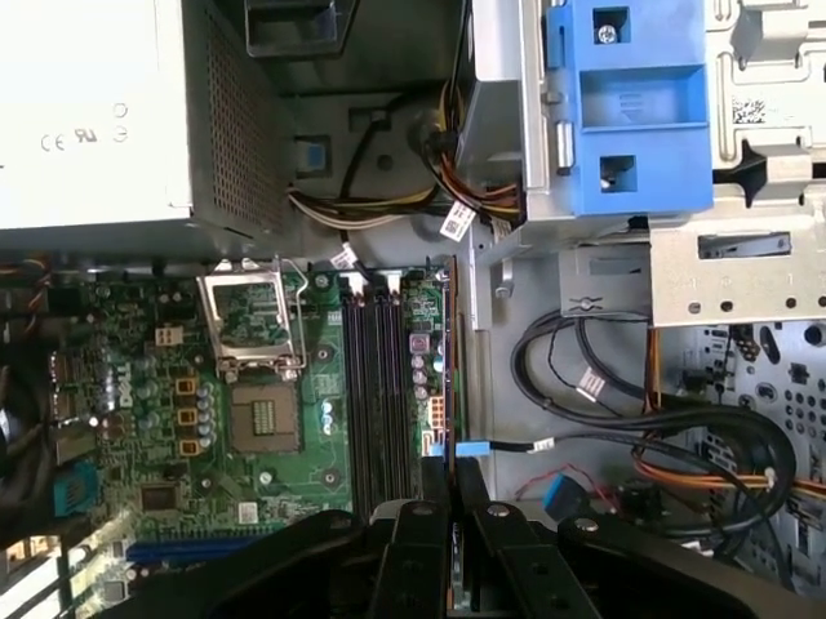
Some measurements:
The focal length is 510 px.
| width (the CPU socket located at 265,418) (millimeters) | 40 |
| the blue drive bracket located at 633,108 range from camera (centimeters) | 15.2 |
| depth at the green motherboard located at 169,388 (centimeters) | 30.6 |
